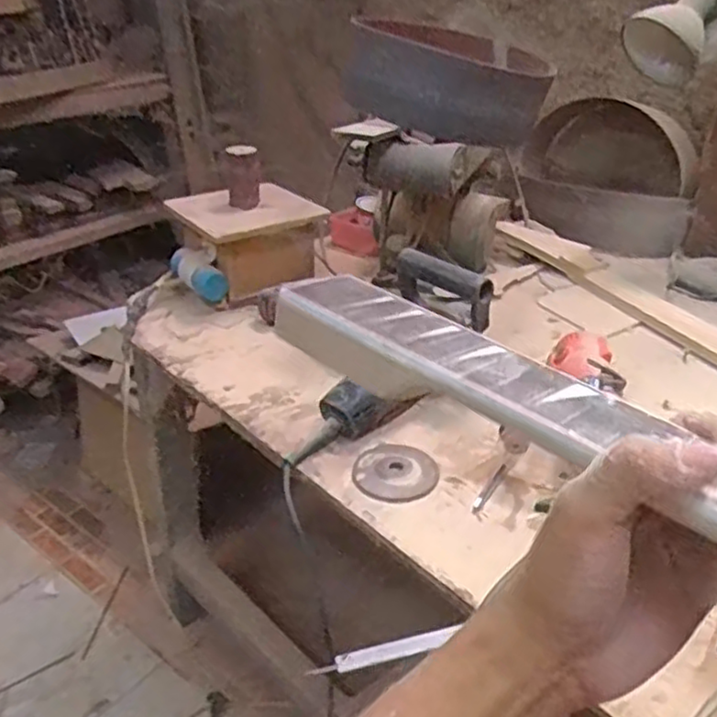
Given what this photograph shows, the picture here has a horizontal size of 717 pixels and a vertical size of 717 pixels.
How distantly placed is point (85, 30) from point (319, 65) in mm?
563

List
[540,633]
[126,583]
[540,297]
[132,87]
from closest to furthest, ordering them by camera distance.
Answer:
[540,633] → [540,297] → [126,583] → [132,87]

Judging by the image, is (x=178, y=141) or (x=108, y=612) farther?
(x=178, y=141)

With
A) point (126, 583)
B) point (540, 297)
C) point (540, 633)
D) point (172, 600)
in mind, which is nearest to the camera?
point (540, 633)

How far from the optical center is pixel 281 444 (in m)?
0.762

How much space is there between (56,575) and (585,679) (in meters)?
1.496

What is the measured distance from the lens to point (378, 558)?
1406 millimetres

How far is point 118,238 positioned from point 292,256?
3.808 ft

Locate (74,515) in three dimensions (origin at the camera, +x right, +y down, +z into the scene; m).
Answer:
(-0.683, 0.378, 1.687)

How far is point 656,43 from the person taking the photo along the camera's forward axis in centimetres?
102.2

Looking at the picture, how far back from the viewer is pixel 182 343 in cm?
95.7

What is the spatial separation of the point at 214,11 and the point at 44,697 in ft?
5.215

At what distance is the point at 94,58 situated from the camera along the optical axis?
5.665 feet

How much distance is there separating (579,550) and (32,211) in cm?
187.3

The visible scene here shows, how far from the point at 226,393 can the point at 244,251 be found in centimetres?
26.7

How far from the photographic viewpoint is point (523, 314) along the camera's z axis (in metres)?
1.040

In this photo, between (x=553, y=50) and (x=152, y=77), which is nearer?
(x=553, y=50)

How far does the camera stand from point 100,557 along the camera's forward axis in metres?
1.583

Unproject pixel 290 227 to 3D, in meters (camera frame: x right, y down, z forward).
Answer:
(-0.103, -0.198, 1.062)

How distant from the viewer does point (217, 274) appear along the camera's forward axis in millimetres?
1045

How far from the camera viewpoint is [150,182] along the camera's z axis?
2.030 m

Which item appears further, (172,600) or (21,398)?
(21,398)

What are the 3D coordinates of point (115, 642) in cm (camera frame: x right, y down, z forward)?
(-47.6, 55.5, 137.1)
